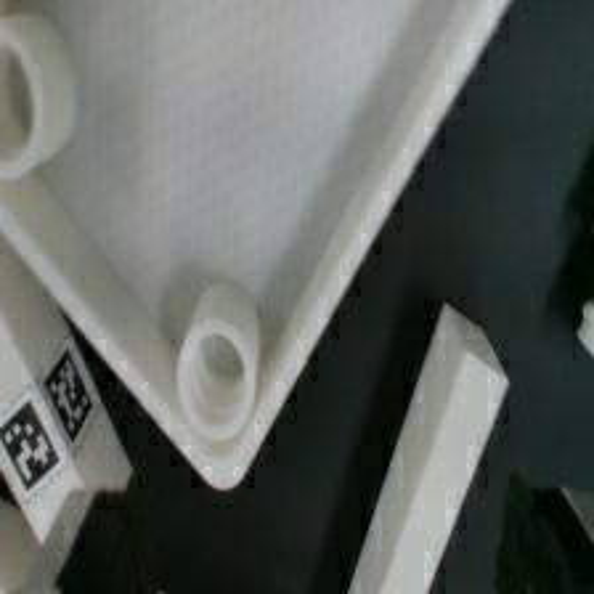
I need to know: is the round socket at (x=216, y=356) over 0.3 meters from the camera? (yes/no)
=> no
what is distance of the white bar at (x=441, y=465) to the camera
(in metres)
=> The white bar at (x=441, y=465) sits about 0.188 meters away.
